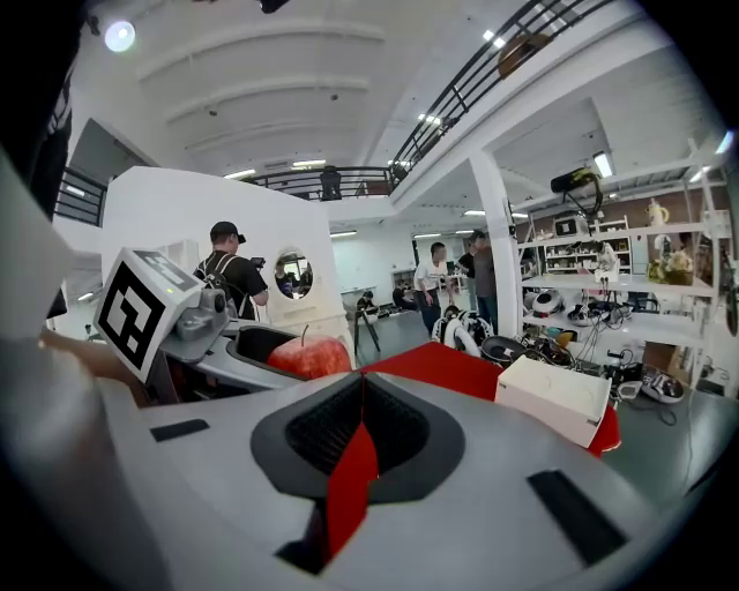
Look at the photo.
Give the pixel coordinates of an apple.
(308, 358)
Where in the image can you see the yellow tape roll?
Can't see any yellow tape roll
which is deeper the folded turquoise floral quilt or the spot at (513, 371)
Not found
